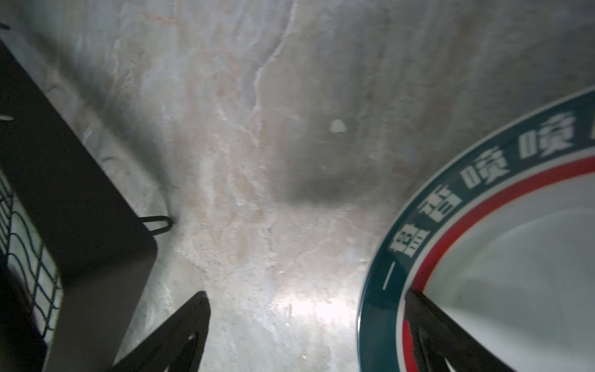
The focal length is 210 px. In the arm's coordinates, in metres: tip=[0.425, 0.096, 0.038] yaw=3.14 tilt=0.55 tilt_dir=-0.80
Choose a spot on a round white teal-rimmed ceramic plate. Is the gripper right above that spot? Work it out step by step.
Round white teal-rimmed ceramic plate: pixel (488, 242)
Where the gripper would land: (329, 265)
Gap right in the picture ≈ 0.073 m
Gap up in the picture ≈ 0.028 m
Picture right, in the arm's axes = (cos(yaw), sin(yaw)) = (cos(3.14), sin(3.14)) = (-1.000, 0.002)
Picture up, in the arm's axes = (-sin(yaw), cos(yaw)) = (-0.002, -1.000)
Move = gap right × picture right + gap up × picture up = 0.073 × (-1.000, 0.002) + 0.028 × (-0.002, -1.000) = (-0.073, -0.028) m
Goal = tip + move = (0.425, 0.096) + (-0.073, -0.028) = (0.352, 0.068) m
Distance to move = √((-0.073)² + (-0.028)²) = 0.078 m
Lined up (within 0.02 m)? 0.078 ≥ 0.02, so no
